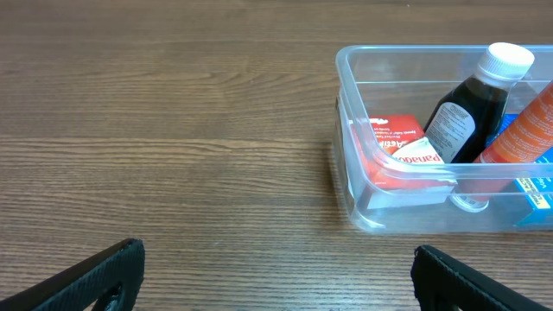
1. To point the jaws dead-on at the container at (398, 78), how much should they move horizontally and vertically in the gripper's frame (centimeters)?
right: 11.0 centimeters and up: 2.4 centimeters
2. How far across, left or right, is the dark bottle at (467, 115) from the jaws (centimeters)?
right: 15.5 centimeters
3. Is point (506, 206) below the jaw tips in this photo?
no
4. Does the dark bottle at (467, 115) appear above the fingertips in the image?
yes
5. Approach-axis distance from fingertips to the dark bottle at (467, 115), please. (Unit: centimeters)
~14.8 centimeters
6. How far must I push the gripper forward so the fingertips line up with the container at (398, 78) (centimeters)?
~19.0 centimeters
